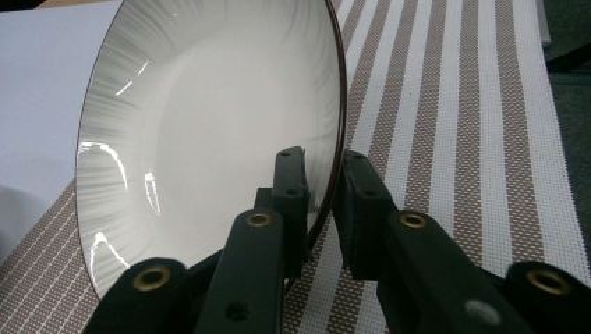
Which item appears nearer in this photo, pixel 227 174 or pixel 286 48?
pixel 286 48

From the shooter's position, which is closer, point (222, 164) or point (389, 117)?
point (222, 164)

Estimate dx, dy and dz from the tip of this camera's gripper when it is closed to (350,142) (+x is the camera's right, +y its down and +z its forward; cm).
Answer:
(2.4, -2.1, 6.8)

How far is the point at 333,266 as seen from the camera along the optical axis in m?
0.140

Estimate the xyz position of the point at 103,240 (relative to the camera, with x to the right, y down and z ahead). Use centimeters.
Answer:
(-10.1, 3.9, 16.0)

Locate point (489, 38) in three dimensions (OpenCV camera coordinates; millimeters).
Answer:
(134, -89, 207)

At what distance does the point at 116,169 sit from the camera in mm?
180

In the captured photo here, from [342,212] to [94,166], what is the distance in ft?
0.525

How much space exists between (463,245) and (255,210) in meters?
0.103

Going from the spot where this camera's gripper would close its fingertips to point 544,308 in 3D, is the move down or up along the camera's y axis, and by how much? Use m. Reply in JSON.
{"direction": "down", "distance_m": 0.016}

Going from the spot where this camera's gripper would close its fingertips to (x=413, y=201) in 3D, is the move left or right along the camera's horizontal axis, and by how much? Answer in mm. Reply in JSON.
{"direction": "right", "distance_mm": 50}

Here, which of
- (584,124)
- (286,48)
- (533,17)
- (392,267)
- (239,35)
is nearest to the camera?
(392,267)

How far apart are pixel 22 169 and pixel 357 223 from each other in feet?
0.953

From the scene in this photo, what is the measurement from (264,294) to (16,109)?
39.1 centimetres

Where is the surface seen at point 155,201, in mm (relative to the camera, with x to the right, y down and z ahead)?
(-81, 20, 174)

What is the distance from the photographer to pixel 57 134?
26.3cm

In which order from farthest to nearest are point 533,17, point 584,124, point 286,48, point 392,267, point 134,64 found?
point 584,124 > point 533,17 > point 134,64 > point 286,48 > point 392,267

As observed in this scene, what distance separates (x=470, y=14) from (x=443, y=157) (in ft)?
0.461

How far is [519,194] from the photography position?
0.458ft

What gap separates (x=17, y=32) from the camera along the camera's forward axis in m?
0.455

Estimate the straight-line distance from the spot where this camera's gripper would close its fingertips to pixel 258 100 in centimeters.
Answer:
6.0

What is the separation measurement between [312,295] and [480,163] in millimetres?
106

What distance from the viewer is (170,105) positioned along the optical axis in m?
0.181

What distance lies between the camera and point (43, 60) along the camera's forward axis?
37.1cm

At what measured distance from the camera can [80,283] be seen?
166 mm

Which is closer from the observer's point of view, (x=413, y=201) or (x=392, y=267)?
(x=392, y=267)

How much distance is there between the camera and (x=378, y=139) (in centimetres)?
17.7
